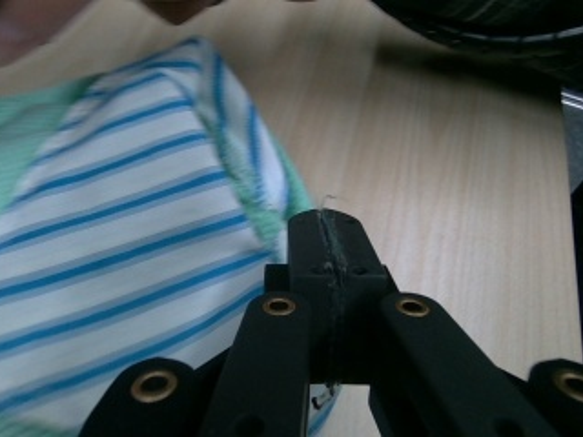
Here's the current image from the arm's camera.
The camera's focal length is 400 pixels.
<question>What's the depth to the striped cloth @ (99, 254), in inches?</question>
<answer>5.8 inches.</answer>
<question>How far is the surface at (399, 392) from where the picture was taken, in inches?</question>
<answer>Maybe 2.7 inches.</answer>
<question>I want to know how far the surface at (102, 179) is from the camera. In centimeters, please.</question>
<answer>About 16.1 centimeters from the camera.</answer>
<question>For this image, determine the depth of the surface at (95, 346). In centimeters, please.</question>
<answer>Roughly 13.3 centimeters from the viewpoint.</answer>
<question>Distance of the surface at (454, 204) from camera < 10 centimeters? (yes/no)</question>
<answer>No</answer>
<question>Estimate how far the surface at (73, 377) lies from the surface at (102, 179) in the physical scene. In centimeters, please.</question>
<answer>Straight line: 7.6 centimeters.</answer>
